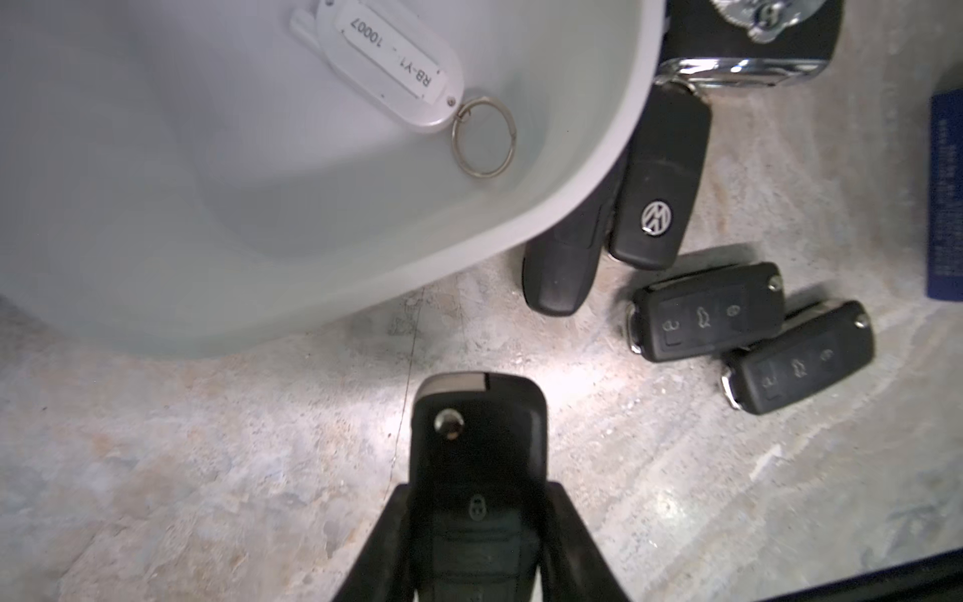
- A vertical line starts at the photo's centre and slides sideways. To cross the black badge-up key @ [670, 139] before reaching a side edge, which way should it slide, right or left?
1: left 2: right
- 2
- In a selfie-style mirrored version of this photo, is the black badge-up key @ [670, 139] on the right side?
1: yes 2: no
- 2
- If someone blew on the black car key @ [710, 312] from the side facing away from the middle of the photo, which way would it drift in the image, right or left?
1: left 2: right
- 1
